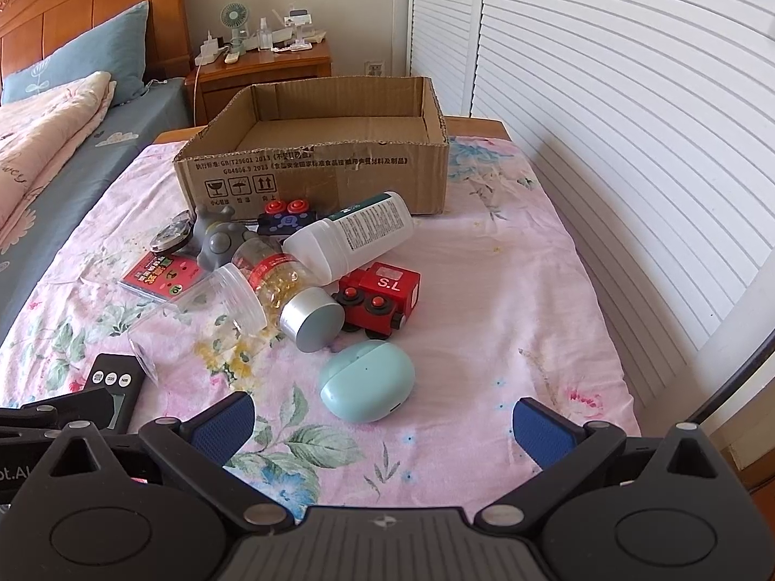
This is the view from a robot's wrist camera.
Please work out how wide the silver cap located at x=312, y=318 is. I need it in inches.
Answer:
About 1.4 inches.
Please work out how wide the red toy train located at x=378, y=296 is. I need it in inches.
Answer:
About 2.1 inches.
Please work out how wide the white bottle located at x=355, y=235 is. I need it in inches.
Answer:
About 1.6 inches.
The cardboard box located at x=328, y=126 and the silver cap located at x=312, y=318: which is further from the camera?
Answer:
The more distant is the cardboard box.
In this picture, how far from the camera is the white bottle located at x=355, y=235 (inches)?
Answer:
That's 10.9 inches.
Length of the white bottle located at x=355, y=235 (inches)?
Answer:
Maybe 3.5 inches.
